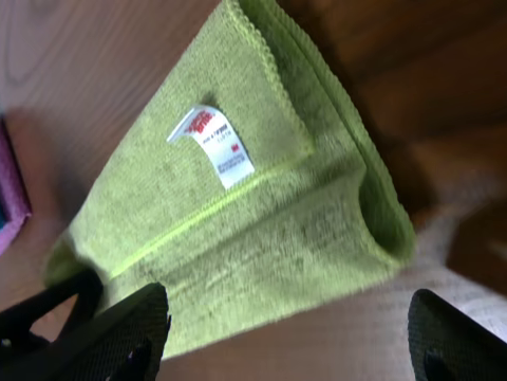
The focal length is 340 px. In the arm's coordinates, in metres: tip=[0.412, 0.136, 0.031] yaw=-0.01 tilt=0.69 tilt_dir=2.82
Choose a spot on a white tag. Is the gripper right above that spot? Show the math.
White tag: at (204, 125)
Where the gripper would land: (327, 285)
Gap right in the picture ≈ -0.063 m
Gap up in the picture ≈ 0.048 m
Picture right, in the arm's axes = (cos(yaw), sin(yaw)) = (cos(-0.01), sin(-0.01)) = (1.000, -0.010)
Picture up, in the arm's axes = (-sin(yaw), cos(yaw)) = (0.010, 1.000)
Move = gap right × picture right + gap up × picture up = -0.063 × (1.000, -0.010) + 0.048 × (0.010, 1.000) = (-0.063, 0.049) m
Goal = tip + move = (0.412, 0.136) + (-0.063, 0.049) = (0.349, 0.185) m
Length of the move = √((-0.063)² + 0.049²) = 0.080 m
Lined up (within 0.02 m)? 0.080 ≥ 0.02, so no
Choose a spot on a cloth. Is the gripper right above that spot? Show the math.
Cloth: at (259, 249)
Where the gripper would land: (327, 285)
Gap right in the picture ≈ -0.029 m
Gap up in the picture ≈ 0.005 m
Picture right, in the arm's axes = (cos(yaw), sin(yaw)) = (cos(-0.01), sin(-0.01)) = (1.000, -0.010)
Picture up, in the arm's axes = (-sin(yaw), cos(yaw)) = (0.010, 1.000)
Move = gap right × picture right + gap up × picture up = -0.029 × (1.000, -0.010) + 0.005 × (0.010, 1.000) = (-0.029, 0.005) m
Goal = tip + move = (0.412, 0.136) + (-0.029, 0.005) = (0.383, 0.141) m
Length of the move = √((-0.029)² + 0.005²) = 0.029 m
Lined up (within 0.02 m)? 0.029 ≥ 0.02, so no
